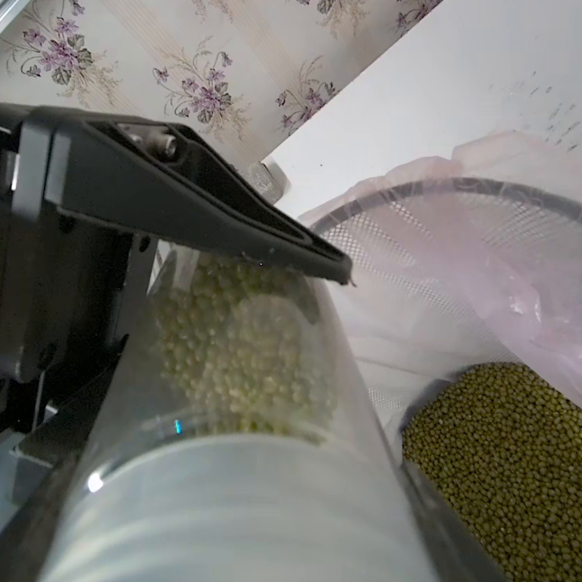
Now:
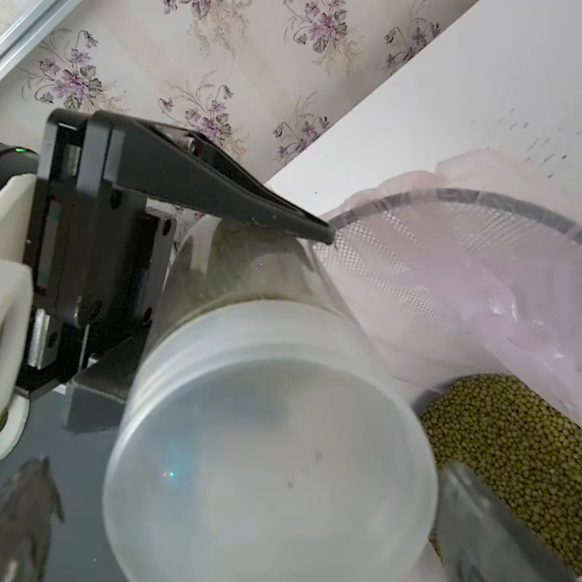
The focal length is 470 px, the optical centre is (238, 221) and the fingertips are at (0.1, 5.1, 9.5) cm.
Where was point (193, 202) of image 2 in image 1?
[165, 232]
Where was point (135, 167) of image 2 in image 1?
[86, 184]
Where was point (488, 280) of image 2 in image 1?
[509, 277]
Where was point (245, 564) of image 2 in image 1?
out of view
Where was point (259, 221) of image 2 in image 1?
[252, 256]
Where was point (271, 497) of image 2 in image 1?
out of view
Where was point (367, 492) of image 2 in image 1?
out of view
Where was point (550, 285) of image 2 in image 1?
out of view
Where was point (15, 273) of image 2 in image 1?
out of view
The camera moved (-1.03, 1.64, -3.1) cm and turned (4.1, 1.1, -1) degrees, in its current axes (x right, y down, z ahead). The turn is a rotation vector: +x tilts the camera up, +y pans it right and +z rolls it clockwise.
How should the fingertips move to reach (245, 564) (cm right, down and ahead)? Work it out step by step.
In image 1: out of view, so can't triangulate
Depth ≈ 9.1 cm
Right of the camera ≈ 0.1 cm
Down from the camera ≈ 6.2 cm
From the fingertips = (right, down, depth) − fingertips = (0.1, 6.2, 9.1) − (0.1, 5.1, 9.5) = (0.0, 1.1, -0.4) cm
Would closing now pinch that exact spot? yes
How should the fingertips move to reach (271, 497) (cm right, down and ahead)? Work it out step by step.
In image 1: out of view, so can't triangulate
Depth ≈ 8.9 cm
Right of the camera ≈ 0.6 cm
Down from the camera ≈ 4.9 cm
From the fingertips = (right, down, depth) − fingertips = (0.6, 4.9, 8.9) − (0.1, 5.1, 9.5) = (0.5, -0.2, -0.6) cm
Would closing now pinch that exact spot? yes
